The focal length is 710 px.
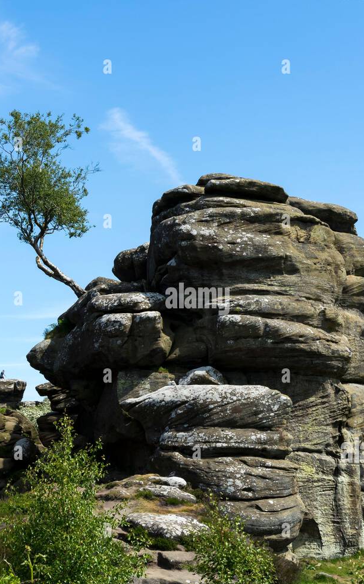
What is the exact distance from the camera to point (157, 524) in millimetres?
23310

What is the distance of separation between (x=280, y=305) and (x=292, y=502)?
13356mm

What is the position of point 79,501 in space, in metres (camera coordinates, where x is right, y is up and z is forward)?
(-2.54, -5.17, 17.36)

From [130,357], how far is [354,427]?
14.5 metres

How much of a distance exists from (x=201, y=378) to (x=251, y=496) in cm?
999

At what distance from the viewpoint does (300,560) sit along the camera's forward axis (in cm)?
3568

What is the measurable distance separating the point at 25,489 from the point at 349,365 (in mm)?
21622

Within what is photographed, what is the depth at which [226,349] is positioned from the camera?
38.3 metres

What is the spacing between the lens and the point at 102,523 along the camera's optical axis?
17488 mm

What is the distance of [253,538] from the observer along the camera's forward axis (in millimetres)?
26165

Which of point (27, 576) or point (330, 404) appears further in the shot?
point (330, 404)

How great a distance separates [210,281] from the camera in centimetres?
4043

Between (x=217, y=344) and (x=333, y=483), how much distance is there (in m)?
10.2

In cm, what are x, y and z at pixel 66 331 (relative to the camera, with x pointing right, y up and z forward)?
(-791, -270, 4883)

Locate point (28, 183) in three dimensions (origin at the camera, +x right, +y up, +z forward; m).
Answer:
(-12.18, 8.56, 56.96)

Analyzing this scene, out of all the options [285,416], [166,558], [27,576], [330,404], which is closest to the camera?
[27,576]

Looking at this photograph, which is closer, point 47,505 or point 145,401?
point 47,505

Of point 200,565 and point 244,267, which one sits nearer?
point 200,565

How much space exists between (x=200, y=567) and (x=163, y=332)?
23135 mm

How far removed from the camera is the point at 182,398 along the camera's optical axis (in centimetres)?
3271

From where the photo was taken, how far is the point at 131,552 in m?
20.1

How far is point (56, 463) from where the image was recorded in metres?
18.6

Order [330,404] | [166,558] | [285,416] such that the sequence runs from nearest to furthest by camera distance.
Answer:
[166,558], [285,416], [330,404]
